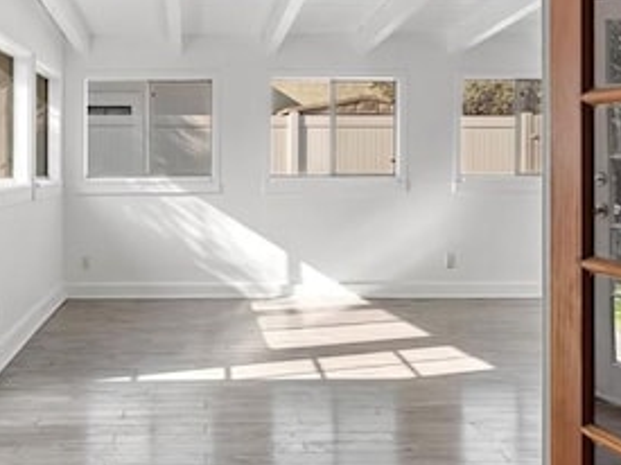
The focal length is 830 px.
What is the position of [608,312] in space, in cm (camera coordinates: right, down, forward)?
(58, 15, 175)

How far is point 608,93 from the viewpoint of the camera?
1679mm

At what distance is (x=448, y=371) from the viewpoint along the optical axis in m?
4.87

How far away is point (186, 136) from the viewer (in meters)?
7.48

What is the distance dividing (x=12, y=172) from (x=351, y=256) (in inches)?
125

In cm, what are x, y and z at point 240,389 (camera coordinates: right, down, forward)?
(-37, 81, 437)

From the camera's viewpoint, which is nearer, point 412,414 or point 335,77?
point 412,414

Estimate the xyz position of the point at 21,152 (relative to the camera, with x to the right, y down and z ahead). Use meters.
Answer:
(-2.05, -0.56, 5.67)

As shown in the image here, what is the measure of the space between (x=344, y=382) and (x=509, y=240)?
363cm

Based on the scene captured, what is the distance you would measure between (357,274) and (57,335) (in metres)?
2.93

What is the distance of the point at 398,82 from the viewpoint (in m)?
7.57

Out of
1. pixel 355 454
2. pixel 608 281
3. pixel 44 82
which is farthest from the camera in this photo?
pixel 44 82

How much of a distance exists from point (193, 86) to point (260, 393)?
3875mm

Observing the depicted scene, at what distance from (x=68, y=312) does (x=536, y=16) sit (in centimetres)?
442

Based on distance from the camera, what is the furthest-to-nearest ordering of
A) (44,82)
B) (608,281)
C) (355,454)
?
(44,82)
(355,454)
(608,281)

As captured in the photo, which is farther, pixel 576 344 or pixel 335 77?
pixel 335 77

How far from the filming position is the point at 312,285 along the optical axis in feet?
24.8

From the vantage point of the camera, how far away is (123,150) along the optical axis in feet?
24.3

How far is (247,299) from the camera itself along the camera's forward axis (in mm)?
7343

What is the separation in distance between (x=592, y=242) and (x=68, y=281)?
20.0ft

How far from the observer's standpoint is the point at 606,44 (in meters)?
1.70

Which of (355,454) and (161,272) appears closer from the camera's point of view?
(355,454)

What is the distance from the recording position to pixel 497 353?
5403mm
